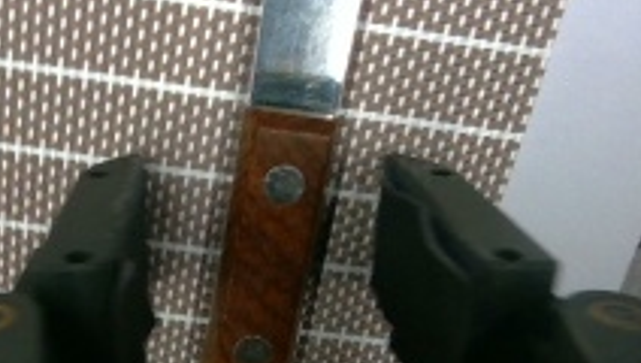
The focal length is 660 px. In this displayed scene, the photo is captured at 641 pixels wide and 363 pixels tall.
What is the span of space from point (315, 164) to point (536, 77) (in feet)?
0.118

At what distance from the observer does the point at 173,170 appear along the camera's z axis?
4.16 inches

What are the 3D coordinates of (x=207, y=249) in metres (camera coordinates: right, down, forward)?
(-0.019, 0.012, 0.109)

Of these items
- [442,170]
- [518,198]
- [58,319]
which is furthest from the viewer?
[518,198]

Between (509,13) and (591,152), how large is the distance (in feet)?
0.088

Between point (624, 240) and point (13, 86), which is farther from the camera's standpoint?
point (624, 240)

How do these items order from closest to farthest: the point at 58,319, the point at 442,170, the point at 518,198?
the point at 58,319, the point at 442,170, the point at 518,198

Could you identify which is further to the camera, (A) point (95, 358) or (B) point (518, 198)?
(B) point (518, 198)

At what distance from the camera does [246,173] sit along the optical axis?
103 mm

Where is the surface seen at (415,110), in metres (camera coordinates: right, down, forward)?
(0.014, -0.011, 0.108)

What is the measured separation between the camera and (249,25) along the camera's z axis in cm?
10.1

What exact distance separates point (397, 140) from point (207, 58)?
0.108 ft

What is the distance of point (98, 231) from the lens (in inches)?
2.88

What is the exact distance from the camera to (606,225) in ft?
0.386

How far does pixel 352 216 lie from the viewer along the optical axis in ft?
0.371

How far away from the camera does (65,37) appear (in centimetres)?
9.6

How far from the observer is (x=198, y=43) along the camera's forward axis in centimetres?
10.0

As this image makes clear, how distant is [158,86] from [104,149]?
0.014 m

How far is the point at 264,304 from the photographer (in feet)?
0.357

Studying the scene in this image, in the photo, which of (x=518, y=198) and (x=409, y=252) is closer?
(x=409, y=252)

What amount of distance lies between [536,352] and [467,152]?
0.148ft

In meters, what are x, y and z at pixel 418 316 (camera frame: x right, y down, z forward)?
(0.012, 0.017, 0.083)

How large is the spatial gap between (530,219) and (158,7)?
0.229 ft
